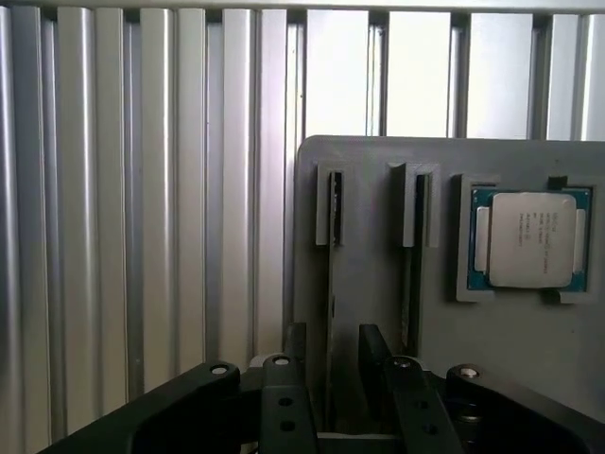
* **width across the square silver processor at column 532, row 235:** 3.8 cm
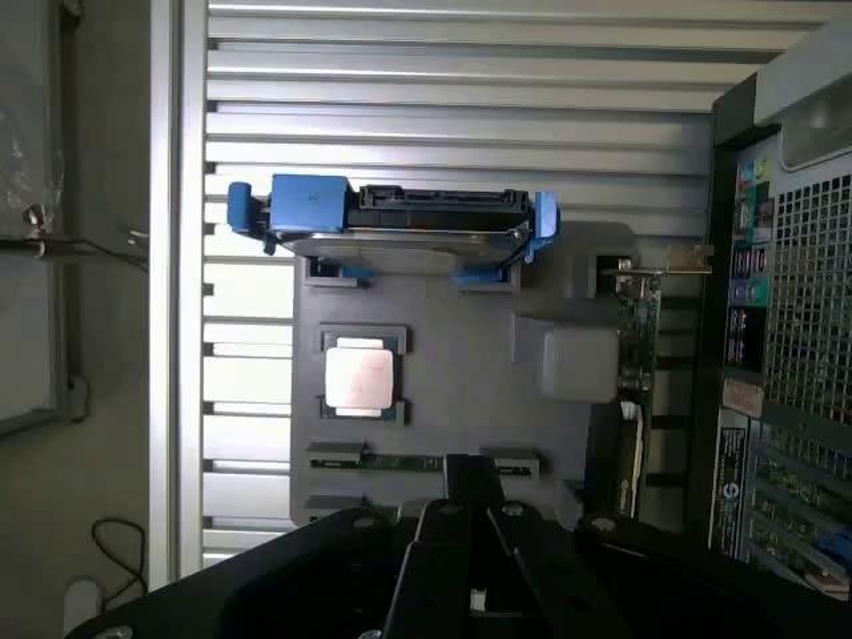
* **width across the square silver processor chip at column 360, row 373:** 4.2 cm
